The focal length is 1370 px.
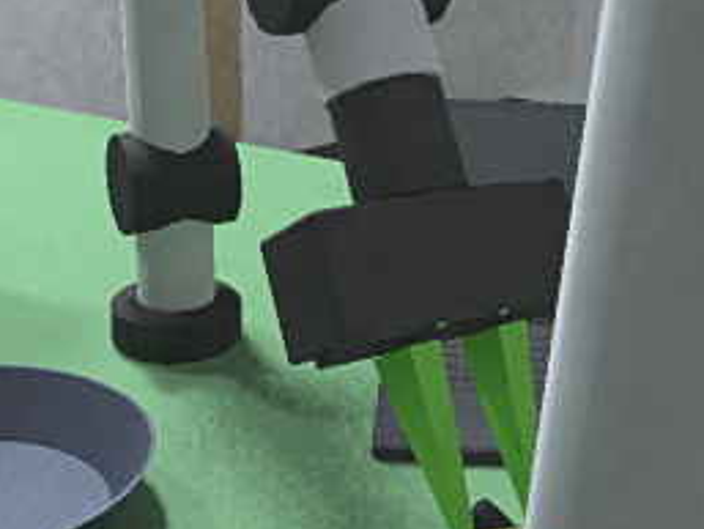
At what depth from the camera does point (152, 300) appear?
1.02m

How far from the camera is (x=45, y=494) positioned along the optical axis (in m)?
0.84

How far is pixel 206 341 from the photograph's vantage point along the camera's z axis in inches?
40.08

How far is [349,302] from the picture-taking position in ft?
1.84

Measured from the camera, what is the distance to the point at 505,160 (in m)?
1.09

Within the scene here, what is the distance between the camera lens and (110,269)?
3.929ft

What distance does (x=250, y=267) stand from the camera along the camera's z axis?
1.21 m

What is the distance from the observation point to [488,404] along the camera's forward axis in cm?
62.5
